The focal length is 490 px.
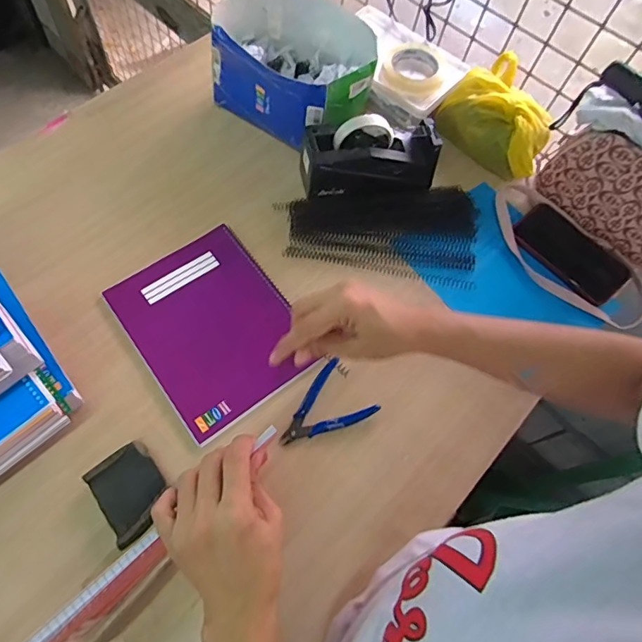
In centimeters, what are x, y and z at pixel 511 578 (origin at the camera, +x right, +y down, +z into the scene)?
(9.4, 12.8, 25.4)

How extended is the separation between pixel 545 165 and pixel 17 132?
2.449 m

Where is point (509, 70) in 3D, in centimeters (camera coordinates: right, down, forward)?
(33.4, -44.7, 86.6)

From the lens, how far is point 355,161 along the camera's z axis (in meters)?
0.741

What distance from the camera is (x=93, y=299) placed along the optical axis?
0.698 m

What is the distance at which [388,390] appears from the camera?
66.8 centimetres

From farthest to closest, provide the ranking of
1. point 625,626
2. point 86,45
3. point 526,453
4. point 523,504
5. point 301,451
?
point 86,45, point 526,453, point 523,504, point 301,451, point 625,626

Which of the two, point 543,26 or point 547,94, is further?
point 547,94

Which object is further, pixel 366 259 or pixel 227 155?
pixel 227 155

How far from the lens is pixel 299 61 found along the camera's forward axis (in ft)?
2.973

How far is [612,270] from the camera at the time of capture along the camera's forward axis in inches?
37.64

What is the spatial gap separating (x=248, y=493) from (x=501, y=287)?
1.856 ft

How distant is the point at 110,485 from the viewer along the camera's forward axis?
0.563 m

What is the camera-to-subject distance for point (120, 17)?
184.2 cm

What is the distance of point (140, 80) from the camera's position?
0.888 m

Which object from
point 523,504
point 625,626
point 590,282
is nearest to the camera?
point 625,626

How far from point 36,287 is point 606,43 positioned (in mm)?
927

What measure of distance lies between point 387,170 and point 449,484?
47.4cm

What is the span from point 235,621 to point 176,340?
395 millimetres

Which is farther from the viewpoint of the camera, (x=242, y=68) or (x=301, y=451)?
(x=242, y=68)

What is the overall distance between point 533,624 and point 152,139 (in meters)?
0.860

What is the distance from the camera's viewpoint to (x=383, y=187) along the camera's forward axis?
2.596 feet

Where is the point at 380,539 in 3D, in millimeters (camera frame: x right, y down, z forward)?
(73, 272, 628)
